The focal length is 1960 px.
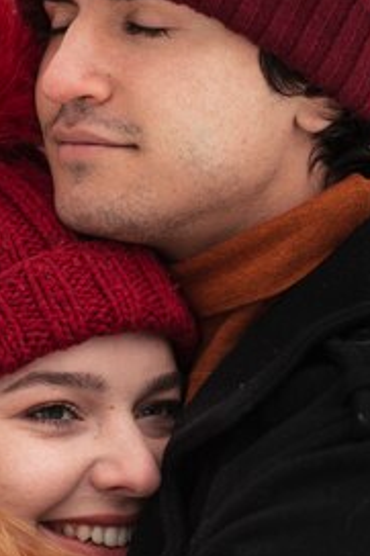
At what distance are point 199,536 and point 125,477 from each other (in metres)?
0.25

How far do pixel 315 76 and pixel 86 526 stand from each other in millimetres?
578

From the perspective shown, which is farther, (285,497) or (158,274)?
(158,274)

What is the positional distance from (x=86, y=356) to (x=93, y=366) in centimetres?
1

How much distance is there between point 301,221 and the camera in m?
2.19

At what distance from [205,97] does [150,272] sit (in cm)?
22

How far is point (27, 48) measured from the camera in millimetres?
2407

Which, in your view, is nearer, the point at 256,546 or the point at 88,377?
the point at 256,546

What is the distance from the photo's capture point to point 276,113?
2237 millimetres

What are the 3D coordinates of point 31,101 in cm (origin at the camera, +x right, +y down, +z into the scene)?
(-19, -21, 236)

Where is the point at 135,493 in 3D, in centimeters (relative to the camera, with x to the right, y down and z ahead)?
(-6, 24, 224)

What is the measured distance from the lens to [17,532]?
2190 millimetres

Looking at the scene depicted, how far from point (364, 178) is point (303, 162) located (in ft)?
0.26

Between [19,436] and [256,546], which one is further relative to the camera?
[19,436]

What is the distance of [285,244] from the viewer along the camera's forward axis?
7.18 ft

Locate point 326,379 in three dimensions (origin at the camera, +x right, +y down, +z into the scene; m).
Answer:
(0.14, 0.10, 2.03)

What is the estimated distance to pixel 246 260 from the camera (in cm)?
221

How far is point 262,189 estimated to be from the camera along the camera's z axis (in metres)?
2.25

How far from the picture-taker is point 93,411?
226cm

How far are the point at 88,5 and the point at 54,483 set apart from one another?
55 cm

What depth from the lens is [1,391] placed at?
87.5 inches
